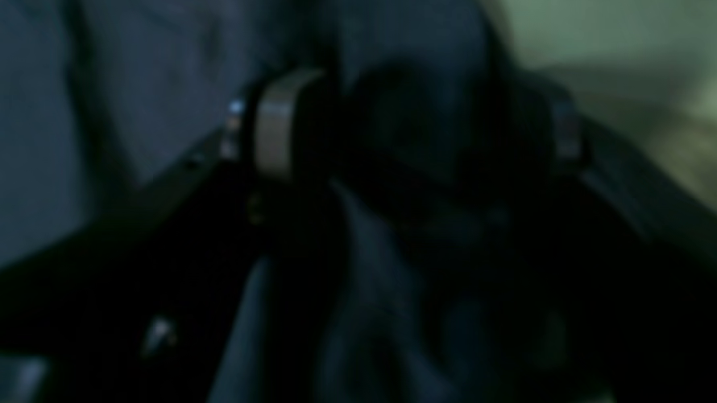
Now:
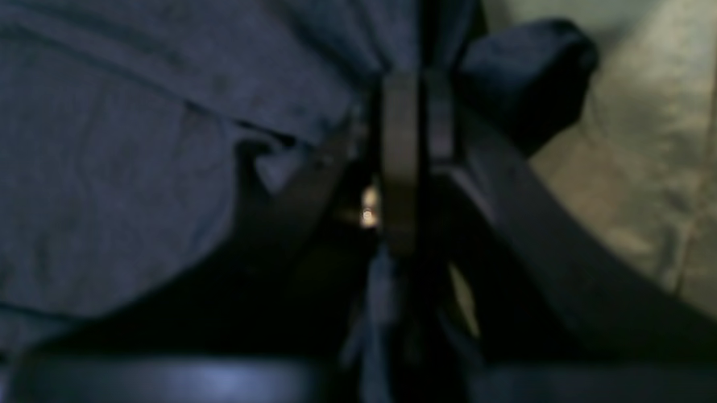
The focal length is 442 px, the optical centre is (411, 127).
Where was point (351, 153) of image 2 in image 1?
on the gripper
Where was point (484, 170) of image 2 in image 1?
on the gripper
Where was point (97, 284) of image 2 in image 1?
out of view
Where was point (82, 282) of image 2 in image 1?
out of view
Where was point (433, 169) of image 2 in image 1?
on the gripper
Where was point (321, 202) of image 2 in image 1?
on the gripper
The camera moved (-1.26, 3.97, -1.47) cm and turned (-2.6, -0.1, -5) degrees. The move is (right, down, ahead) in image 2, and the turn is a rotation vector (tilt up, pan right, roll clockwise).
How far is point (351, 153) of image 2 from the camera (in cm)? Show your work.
Match in image 1: it moves with the camera, so can't triangulate
Depth by eye ≈ 8.7 cm
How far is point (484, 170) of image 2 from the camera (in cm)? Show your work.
Match in image 1: it moves with the camera, so can't triangulate
Depth by eye ≈ 7.8 cm
